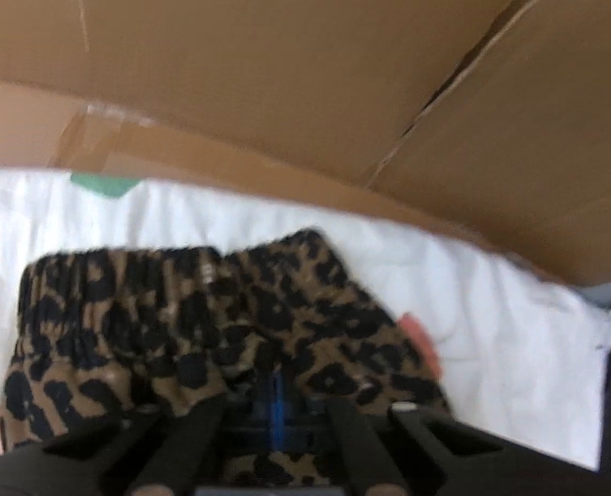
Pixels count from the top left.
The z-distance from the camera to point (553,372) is 255 mm.
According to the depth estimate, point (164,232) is 206 mm from the camera.
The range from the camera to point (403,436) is 82 mm.
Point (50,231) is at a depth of 186 mm.
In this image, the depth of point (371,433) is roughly 82 mm.
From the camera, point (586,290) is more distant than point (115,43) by 76 mm.
